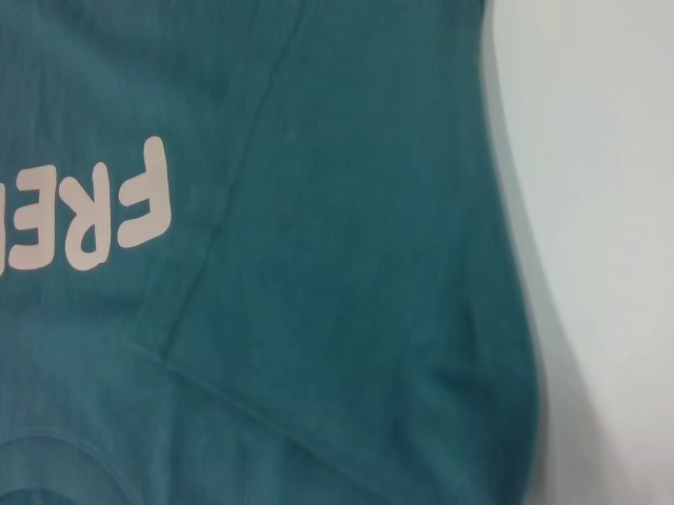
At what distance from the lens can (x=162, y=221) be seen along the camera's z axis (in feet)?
0.97

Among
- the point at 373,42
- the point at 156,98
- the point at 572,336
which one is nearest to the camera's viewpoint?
the point at 572,336

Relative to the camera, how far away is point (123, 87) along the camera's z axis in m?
0.32

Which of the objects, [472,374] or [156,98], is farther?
[156,98]

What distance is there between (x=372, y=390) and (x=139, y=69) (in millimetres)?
198

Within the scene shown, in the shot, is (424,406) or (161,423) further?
(161,423)

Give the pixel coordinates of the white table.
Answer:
(600,210)

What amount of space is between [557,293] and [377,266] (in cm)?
6.5

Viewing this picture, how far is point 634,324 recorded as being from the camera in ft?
0.66

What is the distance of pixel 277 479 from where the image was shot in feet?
0.80

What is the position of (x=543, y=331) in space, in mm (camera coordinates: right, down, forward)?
(66, 25, 213)

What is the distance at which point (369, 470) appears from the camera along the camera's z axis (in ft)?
0.75

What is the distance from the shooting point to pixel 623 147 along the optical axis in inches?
8.21

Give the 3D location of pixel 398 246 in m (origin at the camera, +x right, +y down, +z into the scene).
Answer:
(0.021, -0.003, 0.237)

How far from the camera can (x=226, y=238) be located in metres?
0.28

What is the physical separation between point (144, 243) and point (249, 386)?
90mm

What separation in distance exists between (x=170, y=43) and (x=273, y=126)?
0.08 metres

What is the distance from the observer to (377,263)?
240 mm
